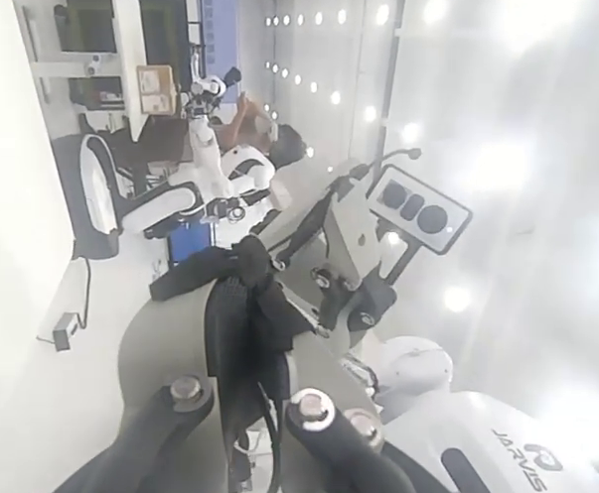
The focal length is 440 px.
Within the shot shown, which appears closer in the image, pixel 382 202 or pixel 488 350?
pixel 382 202

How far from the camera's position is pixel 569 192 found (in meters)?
4.401

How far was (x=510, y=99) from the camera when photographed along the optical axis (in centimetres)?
495.3

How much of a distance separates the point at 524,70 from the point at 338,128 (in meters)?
2.688

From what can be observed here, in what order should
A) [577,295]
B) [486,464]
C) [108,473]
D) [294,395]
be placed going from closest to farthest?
[108,473] → [294,395] → [486,464] → [577,295]

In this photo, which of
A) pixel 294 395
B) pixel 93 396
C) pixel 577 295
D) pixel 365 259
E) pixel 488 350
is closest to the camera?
pixel 294 395

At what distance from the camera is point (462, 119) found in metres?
5.424

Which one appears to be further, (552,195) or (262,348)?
(552,195)

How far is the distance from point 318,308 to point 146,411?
0.511 ft

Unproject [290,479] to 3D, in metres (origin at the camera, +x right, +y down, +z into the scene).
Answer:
(-0.002, 0.049, 0.087)

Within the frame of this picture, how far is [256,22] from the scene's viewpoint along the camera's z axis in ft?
22.742

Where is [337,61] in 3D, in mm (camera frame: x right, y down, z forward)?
(501, -2680, 7015)

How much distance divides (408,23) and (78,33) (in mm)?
4508

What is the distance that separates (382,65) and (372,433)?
6782 mm

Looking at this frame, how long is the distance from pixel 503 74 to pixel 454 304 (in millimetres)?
2470

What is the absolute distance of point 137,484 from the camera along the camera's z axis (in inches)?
2.66

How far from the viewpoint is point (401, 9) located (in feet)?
20.371

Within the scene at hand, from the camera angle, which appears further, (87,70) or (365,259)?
(87,70)

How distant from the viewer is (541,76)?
4.709 meters

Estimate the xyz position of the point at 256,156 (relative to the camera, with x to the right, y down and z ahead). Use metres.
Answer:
(-0.267, -0.505, 2.645)

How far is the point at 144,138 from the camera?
8.202 ft

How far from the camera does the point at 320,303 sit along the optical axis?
233 millimetres

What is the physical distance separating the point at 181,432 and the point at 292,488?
27 mm
